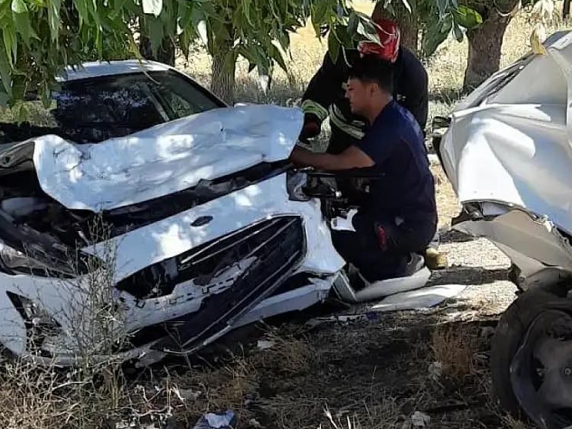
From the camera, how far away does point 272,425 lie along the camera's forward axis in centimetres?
408

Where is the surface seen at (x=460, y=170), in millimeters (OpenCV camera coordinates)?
(679, -170, 3646)

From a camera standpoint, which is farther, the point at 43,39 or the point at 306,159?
the point at 306,159

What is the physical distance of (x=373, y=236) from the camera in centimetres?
562

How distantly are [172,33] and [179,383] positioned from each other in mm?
2390

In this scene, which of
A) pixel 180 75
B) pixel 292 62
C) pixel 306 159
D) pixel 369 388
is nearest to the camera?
pixel 292 62

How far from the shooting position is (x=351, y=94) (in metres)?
5.59

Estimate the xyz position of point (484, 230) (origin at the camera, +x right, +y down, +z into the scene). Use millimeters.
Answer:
(811, 66, 3838)

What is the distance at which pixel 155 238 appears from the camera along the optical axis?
4293 mm

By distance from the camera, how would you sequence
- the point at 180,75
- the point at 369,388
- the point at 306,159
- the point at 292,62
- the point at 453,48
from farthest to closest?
1. the point at 453,48
2. the point at 180,75
3. the point at 306,159
4. the point at 369,388
5. the point at 292,62

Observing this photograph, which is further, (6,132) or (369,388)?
(6,132)

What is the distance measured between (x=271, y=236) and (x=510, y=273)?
1343 mm

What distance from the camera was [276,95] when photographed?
16.3m

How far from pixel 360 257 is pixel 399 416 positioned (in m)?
1.74

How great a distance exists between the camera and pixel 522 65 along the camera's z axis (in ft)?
13.3

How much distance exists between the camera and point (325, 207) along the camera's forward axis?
4.76 m

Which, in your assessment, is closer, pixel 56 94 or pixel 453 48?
pixel 56 94

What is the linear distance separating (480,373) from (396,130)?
66.3 inches

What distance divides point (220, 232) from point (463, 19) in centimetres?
150

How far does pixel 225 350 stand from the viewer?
469cm

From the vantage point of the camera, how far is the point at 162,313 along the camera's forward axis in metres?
4.47

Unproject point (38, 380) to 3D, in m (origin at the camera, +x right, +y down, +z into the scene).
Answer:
(-1.02, 0.68, 3.85)

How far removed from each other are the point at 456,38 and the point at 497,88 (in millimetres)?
748
